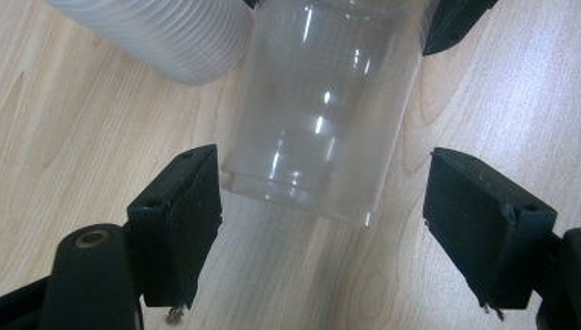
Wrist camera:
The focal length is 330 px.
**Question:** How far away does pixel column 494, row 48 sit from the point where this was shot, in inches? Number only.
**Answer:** 6.7

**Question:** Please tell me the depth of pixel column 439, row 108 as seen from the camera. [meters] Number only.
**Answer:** 0.174

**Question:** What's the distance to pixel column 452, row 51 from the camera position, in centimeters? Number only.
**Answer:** 17.6

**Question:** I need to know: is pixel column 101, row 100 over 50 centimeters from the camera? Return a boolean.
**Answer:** false

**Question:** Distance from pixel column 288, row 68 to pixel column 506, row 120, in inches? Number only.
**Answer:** 5.2

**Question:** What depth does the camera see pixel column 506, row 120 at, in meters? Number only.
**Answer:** 0.166

